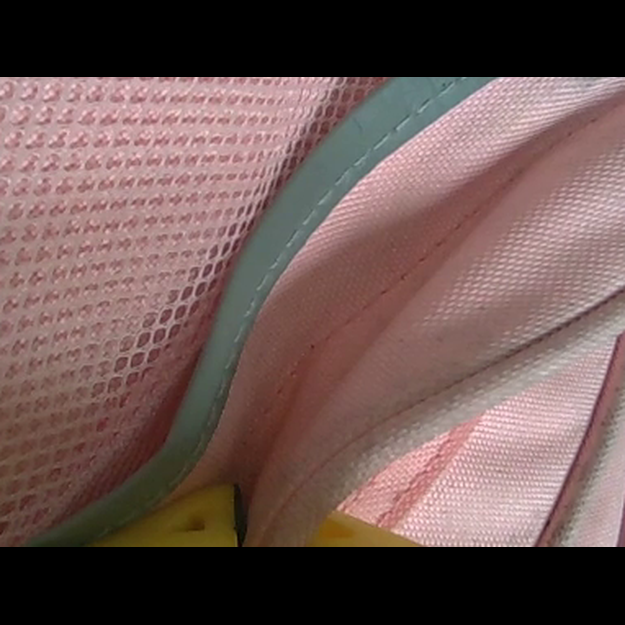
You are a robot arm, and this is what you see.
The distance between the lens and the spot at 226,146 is 8.7 centimeters.
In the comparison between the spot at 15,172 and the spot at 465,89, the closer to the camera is the spot at 15,172.
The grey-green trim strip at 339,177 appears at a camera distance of 8.9 centimeters.
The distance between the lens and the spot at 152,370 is 8.8 centimeters.
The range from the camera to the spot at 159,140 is 8.1 centimeters.
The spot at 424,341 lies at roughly 8.8 centimeters from the camera.
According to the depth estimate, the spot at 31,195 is 7.2 centimeters from the camera.
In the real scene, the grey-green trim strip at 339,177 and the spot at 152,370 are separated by 3.7 centimeters, point to point.
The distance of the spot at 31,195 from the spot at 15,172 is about 0.3 centimeters.
